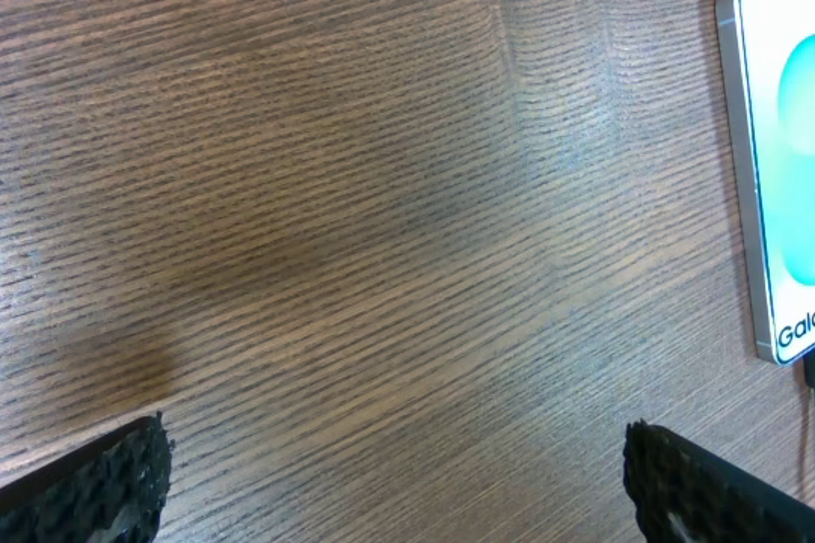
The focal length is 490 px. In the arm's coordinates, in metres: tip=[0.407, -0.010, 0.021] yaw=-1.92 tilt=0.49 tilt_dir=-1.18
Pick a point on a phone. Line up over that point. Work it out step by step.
Phone: pixel (796, 42)
Where the gripper would land: (352, 384)
Gap right in the picture ≈ 0.157 m
Gap up in the picture ≈ 0.105 m
Picture right, in the arm's axes = (cos(yaw), sin(yaw)) = (cos(-1.92), sin(-1.92)) = (-0.342, -0.940)
Picture up, in the arm's axes = (-sin(yaw), cos(yaw)) = (0.940, -0.342)
Move = gap right × picture right + gap up × picture up = 0.157 × (-0.342, -0.940) + 0.105 × (0.940, -0.342) = (0.045, -0.183) m
Goal = tip + move = (0.407, -0.010) + (0.045, -0.183) = (0.452, -0.193) m
Distance to move = √(0.045² + (-0.183)²) = 0.188 m
Lined up before moving (within 0.02 m)? 0.188 ≥ 0.02, so no
